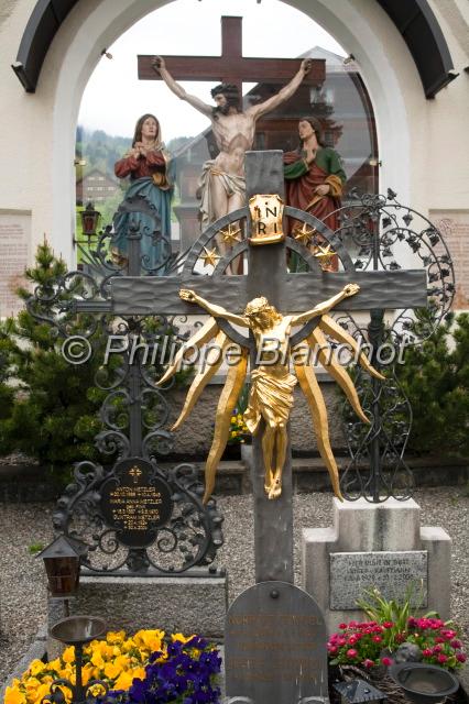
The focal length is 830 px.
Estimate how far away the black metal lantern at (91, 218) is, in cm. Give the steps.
Edges: (88, 202), (91, 237)
True span ≈ 36.0 cm
Span in the image = sqrt((91 - 88)^2 + (237 - 202)^2) = 35 px
Depth = focal length * true span / span in the image = 830 * 36.0 / 35 = 853.7 cm
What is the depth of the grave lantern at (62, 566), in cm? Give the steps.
Edges: (61, 534), (61, 597)
True span ≈ 35.8 cm
Span in the image = 597 - 534 = 63 px
Depth = focal length * true span / span in the image = 830 * 35.8 / 63 = 471.7 cm
